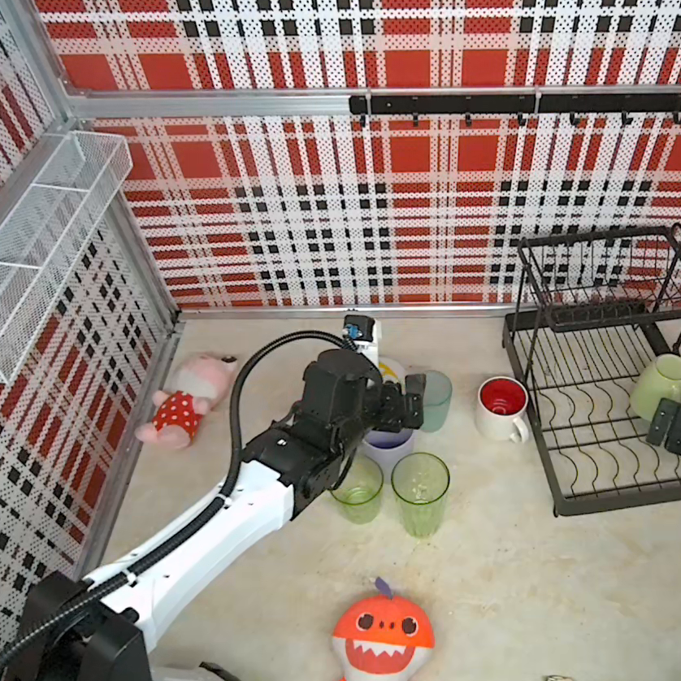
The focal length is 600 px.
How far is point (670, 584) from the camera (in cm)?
88.6
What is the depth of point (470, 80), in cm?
90.3
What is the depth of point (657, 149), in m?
1.009
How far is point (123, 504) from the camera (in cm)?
97.4
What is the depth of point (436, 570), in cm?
89.0
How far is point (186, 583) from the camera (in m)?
0.468
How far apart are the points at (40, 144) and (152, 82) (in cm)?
18.5
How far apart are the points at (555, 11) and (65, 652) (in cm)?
92.9
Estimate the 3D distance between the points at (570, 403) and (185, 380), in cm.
67.8
